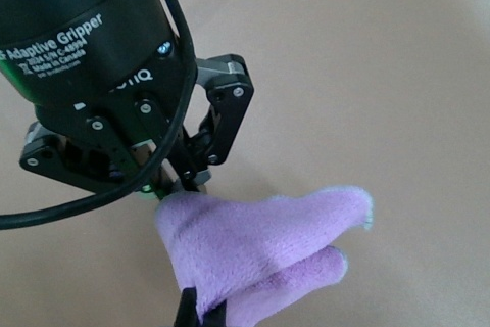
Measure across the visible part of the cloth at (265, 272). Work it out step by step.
Physical span ≈ 5.3 cm
Endpoints: (263, 201), (267, 316)
Apparent span = sqrt((267 - 263)^2 + (316 - 201)^2) = 115 px
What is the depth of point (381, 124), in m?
0.457
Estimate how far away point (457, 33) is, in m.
0.464
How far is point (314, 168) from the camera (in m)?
0.460
